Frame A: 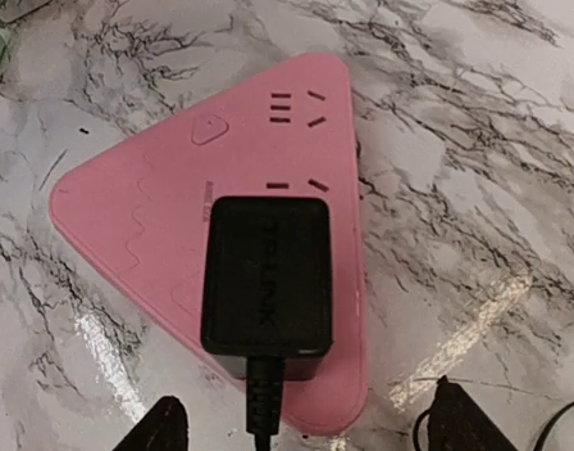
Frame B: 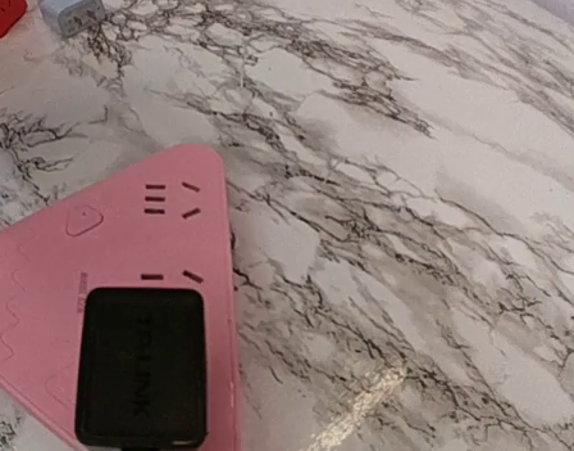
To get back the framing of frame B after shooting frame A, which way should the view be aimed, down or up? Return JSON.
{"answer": "up"}
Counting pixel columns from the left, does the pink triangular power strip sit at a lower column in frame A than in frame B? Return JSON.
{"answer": "no"}
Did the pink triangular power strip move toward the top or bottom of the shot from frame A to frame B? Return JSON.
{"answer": "bottom"}
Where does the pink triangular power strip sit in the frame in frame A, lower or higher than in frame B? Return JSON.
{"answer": "higher"}
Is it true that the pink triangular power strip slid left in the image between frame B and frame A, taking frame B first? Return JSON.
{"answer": "no"}
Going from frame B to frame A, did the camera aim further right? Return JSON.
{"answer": "no"}
